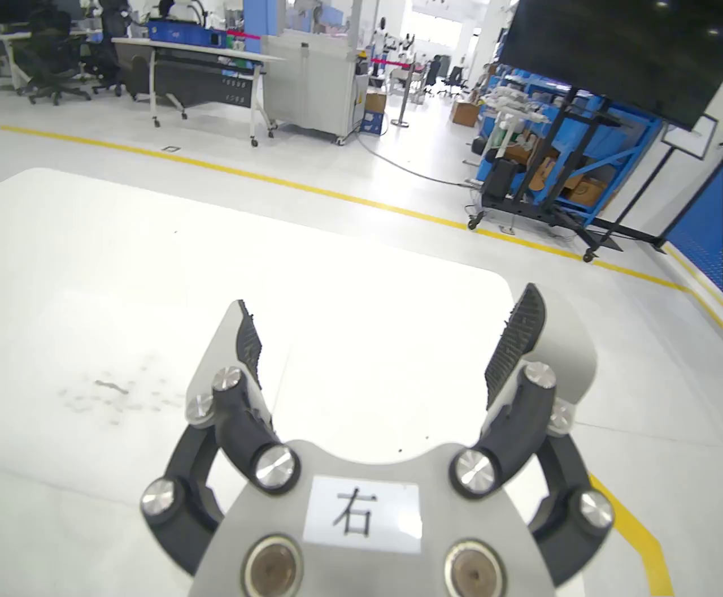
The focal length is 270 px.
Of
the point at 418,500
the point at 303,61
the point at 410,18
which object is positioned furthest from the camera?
the point at 410,18

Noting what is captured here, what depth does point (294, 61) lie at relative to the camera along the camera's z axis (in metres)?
2.60

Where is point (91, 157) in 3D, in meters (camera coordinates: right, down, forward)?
(-2.203, -1.029, 1.984)

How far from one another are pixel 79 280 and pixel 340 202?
1958mm

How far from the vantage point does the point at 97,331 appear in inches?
11.41

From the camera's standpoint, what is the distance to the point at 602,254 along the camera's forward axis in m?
2.34

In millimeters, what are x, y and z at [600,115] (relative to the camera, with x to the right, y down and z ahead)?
(1607, -1154, 1724)

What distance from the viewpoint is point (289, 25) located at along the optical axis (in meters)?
2.73

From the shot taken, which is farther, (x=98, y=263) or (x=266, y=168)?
(x=266, y=168)

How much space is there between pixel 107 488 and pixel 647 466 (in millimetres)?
1787

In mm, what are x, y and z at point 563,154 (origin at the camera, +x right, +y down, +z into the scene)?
(1713, -1129, 2252)

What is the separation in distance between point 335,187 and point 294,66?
1455 millimetres

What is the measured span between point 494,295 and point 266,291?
0.38 metres

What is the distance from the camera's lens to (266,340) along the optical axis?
1.077ft

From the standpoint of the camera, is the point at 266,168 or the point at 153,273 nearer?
the point at 153,273

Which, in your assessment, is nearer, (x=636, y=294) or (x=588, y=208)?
(x=636, y=294)

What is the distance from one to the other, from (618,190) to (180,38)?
4.20 metres

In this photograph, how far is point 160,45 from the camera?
2180mm

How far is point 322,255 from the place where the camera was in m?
0.47

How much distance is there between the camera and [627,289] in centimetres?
200.7

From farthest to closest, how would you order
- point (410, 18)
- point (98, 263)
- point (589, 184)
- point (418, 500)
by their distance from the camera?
point (410, 18), point (589, 184), point (98, 263), point (418, 500)

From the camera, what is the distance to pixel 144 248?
0.40 meters

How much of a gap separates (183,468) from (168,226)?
0.50 metres
